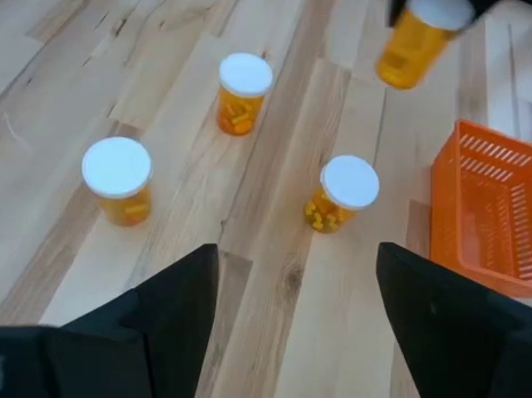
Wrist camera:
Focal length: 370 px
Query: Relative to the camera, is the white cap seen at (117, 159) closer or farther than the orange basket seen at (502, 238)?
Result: closer
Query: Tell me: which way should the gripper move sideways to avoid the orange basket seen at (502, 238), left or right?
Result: left
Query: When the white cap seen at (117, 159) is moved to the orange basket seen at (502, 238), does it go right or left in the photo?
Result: right
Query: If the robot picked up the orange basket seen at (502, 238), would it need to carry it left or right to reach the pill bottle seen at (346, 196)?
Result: left
